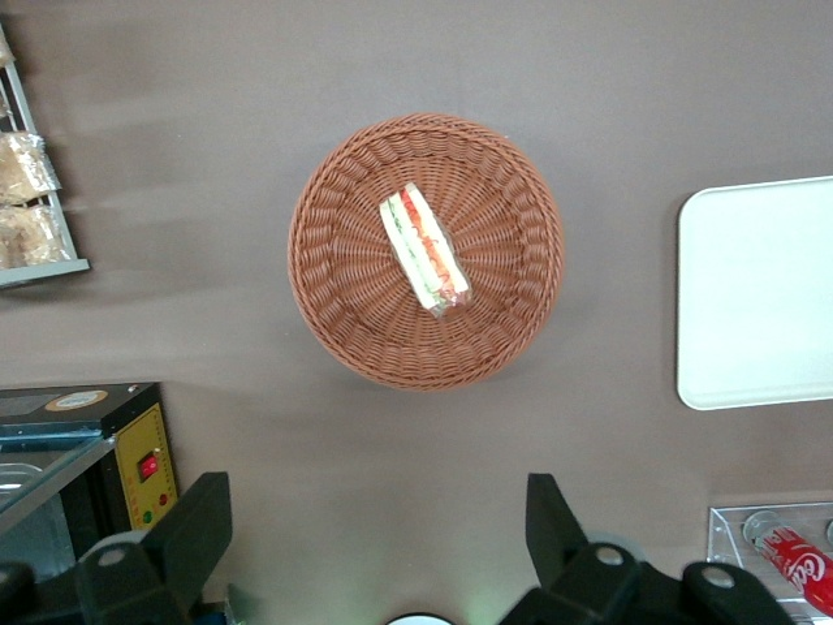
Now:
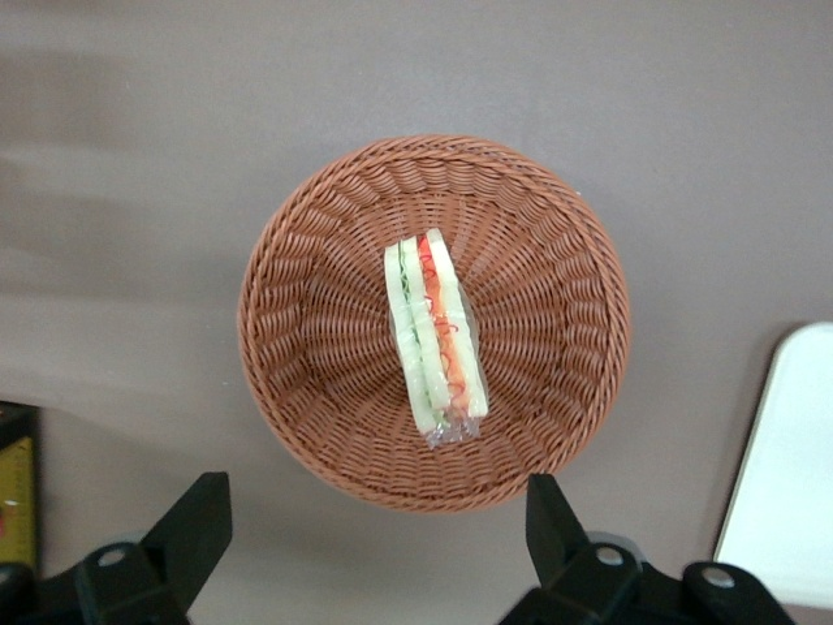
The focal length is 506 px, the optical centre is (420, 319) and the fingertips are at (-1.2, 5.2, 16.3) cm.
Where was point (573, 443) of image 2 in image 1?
[541, 312]
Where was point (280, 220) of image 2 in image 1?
[304, 200]
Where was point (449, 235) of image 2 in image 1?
[422, 186]
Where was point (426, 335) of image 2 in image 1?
[418, 250]
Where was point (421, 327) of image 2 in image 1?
[413, 246]
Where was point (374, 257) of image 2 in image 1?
[373, 214]
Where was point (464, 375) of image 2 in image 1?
[447, 267]
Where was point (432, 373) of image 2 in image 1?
[427, 271]
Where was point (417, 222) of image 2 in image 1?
[397, 182]
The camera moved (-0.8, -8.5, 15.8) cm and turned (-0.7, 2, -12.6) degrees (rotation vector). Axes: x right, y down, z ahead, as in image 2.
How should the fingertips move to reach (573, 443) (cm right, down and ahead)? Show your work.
In image 1: (541, 312)
Lens distortion: small
Corrected for the turn = (541, 312) rotated by (0.7, -2, 12.6) degrees = (522, 330)
Disparity in y = 330 - 443 = -113 px
Pixels from centre = 330 - 319 = 11 px
Depth = (focal length * move down - pixels from centre * move ahead) / disparity = (506 * (-8.5) - 11 * 15.8) / (-113) = (-4301 - 173.8) / (-113) = -4474.8 / (-113) = 39.6 cm
Right of the camera = (x - centre x) * depth / focal length = (573 - 420) * 39.6 / 506 = 12.0 cm
Down from the camera = (y - centre y) * depth / focal length = (443 - 319) * 39.6 / 506 = 9.7 cm
Offset = (right, down, depth) - fingertips = (12.0, 9.7, 39.6) - (-1.2, 5.2, 16.3) = (13.2, 4.5, 23.3) cm
If I closed now, would that point be between the fingertips? no
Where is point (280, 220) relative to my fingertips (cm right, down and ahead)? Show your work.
In image 1: (304, 200)
Lens distortion: small
Corrected for the turn = (304, 200) rotated by (0.7, -2, 12.6) degrees = (315, 168)
Disparity in y = 168 - 220 = -52 px
Pixels from centre = 168 - 319 = -151 px
Depth = (focal length * move down - pixels from centre * move ahead) / disparity = (506 * (-8.5) - (-151) * 15.8) / (-52) = (-4301 - (-2385.8)) / (-52) = -1915.2 / (-52) = 36.8 cm
Right of the camera = (x - centre x) * depth / focal length = (280 - 420) * 36.8 / 506 = -10.2 cm
Down from the camera = (y - centre y) * depth / focal length = (220 - 319) * 36.8 / 506 = -7.2 cm
Offset = (right, down, depth) - fingertips = (-10.2, -7.2, 36.8) - (-1.2, 5.2, 16.3) = (-9.0, -12.4, 20.5) cm
If I closed now, would that point be between the fingertips? no
